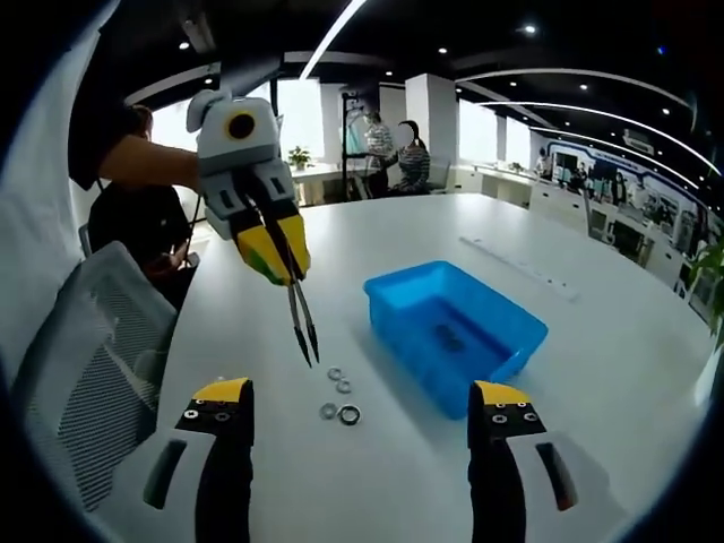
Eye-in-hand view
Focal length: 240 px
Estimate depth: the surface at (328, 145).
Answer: 145.0 inches from the camera.
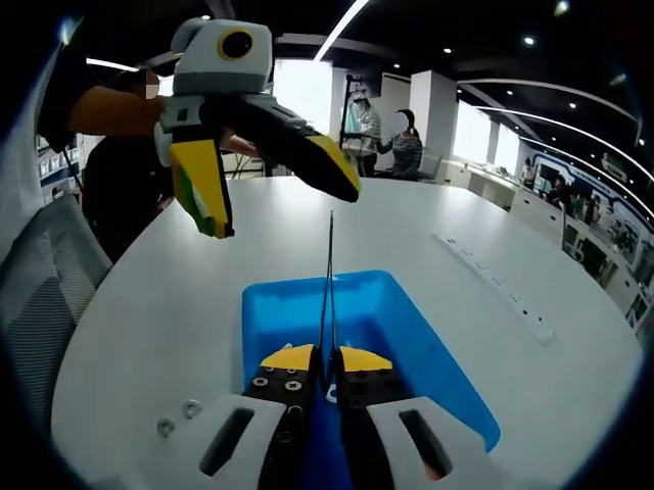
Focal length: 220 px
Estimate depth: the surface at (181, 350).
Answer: 5.6 inches from the camera.
